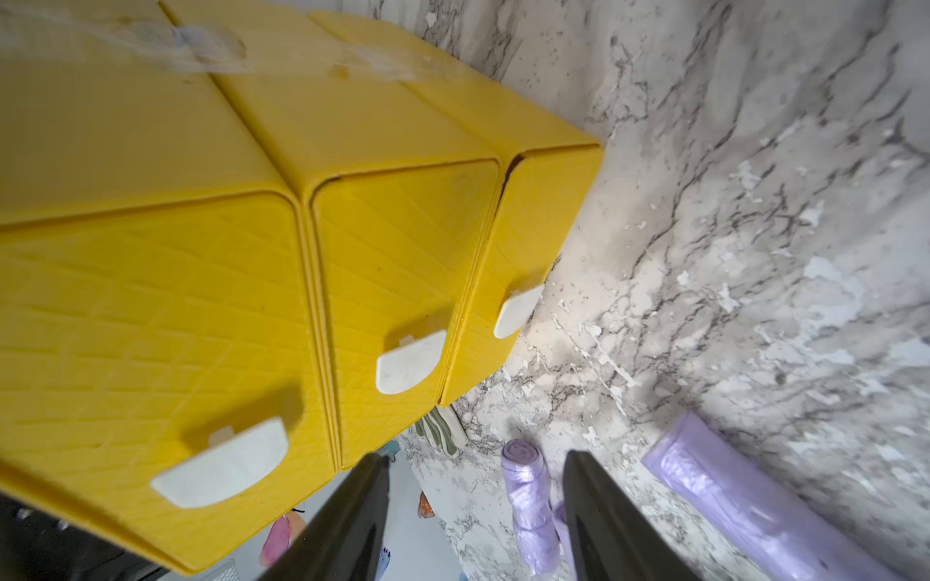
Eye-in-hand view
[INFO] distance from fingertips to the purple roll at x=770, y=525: 5.6 inches.
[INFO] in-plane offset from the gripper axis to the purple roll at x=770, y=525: Right 5.1 inches and down 2.3 inches.
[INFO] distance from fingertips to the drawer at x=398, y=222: 2.9 inches.
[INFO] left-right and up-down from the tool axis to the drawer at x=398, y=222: Left 0.9 inches and up 2.3 inches.
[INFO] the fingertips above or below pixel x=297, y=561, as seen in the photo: Above.
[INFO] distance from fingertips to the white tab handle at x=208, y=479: 3.3 inches.
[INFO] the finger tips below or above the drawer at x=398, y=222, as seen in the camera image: Below.
